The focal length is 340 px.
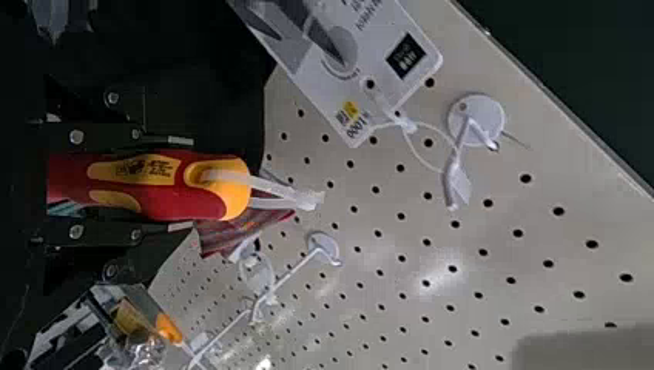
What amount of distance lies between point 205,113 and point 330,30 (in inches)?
5.85

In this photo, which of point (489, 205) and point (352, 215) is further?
point (352, 215)

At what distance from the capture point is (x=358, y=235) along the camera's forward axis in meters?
0.30

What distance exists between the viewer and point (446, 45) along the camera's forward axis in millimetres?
206

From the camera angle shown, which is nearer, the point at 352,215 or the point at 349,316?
the point at 352,215

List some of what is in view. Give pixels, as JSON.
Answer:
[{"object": "pale tie", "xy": [281, 188]}]

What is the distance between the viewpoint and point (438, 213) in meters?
0.25

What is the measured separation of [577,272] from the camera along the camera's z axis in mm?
222

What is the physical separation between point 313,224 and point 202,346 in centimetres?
19.9

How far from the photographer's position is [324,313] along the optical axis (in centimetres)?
36.3

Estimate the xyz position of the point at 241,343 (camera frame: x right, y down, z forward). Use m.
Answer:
(-0.124, 0.231, 0.480)

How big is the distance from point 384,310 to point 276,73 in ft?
0.78

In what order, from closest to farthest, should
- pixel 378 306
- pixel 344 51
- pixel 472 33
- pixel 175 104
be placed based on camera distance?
pixel 344 51 < pixel 472 33 < pixel 175 104 < pixel 378 306

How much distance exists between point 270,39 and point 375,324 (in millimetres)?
277

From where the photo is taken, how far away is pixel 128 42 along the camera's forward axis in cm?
26.6

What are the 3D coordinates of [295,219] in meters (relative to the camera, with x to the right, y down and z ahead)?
(-0.031, 0.035, 0.328)

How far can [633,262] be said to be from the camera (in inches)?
8.04

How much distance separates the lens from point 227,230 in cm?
25.5
